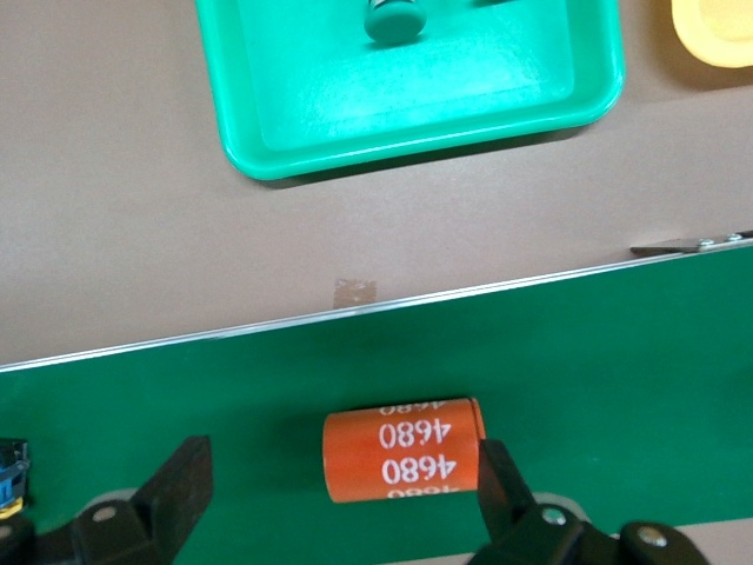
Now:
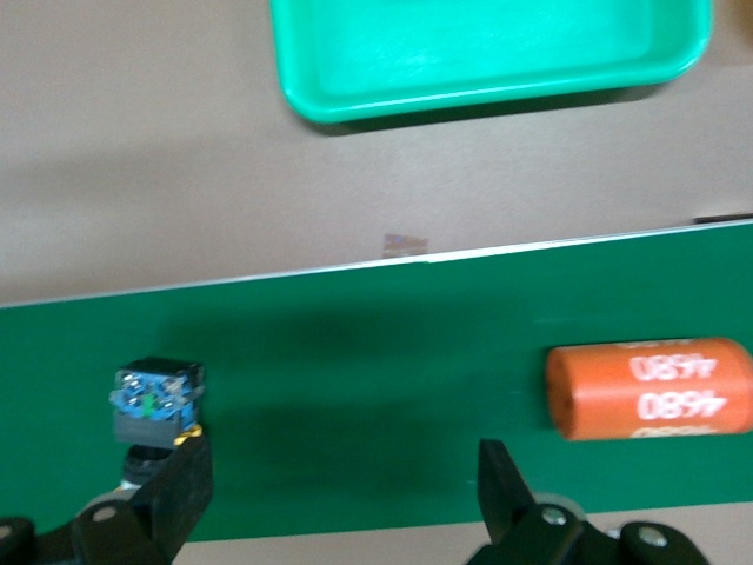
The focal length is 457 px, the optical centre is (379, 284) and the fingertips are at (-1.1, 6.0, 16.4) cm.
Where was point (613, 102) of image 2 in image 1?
[544, 143]
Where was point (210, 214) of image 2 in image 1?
[166, 270]
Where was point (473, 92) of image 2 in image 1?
[407, 143]
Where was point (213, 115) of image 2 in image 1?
[164, 176]
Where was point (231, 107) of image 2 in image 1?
[180, 167]
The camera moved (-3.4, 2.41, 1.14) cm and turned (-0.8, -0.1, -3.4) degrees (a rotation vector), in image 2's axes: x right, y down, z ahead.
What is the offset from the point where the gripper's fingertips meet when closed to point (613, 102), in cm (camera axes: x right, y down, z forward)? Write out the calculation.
Same point in image 1: (544, 143)
Lens distortion: small
With the camera's turn undone = (544, 143) rotated by (0.8, 0.1, 3.4) degrees = (554, 146)
Shift in x = 554 - 613 = -59 px
Pixels from centre = 554 - 379 = 175 px
Depth = (focal length * move right - pixels from centre * move ahead) / shift = (457 * (-3.4) - 175 * 1.14) / (-59) = (-1553.8 - 199.5) / (-59) = -1753.3 / (-59) = 29.7 cm
Right of the camera ≈ 15.4 cm
Down from the camera ≈ -11.9 cm
Offset = (right, down, depth) - fingertips = (15.4, -11.9, 29.7) - (-1.1, 6.0, 16.4) = (16.5, -17.9, 13.3) cm
Between the fingers? no
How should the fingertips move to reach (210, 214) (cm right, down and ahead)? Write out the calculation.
Same point in image 1: (166, 270)
Lens distortion: small
With the camera's turn undone = (166, 270) rotated by (0.8, 0.1, 3.4) degrees = (168, 251)
Shift in x = 168 - 210 = -42 px
Pixels from centre = 168 - 379 = -211 px
Depth = (focal length * move right - pixels from centre * move ahead) / shift = (457 * (-3.4) - (-211) * 1.14) / (-42) = (-1553.8 - (-240.54)) / (-42) = -1313.26 / (-42) = 31.3 cm
Right of the camera = (x - centre x) * depth / focal length = (210 - 379) * 31.3 / 457 = -11.6 cm
Down from the camera = (y - centre y) * depth / focal length = (214 - 284) * 31.3 / 457 = -4.8 cm
Offset = (right, down, depth) - fingertips = (-11.6, -4.8, 31.3) - (-1.1, 6.0, 16.4) = (-10.5, -10.8, 14.9) cm
Between the fingers? no
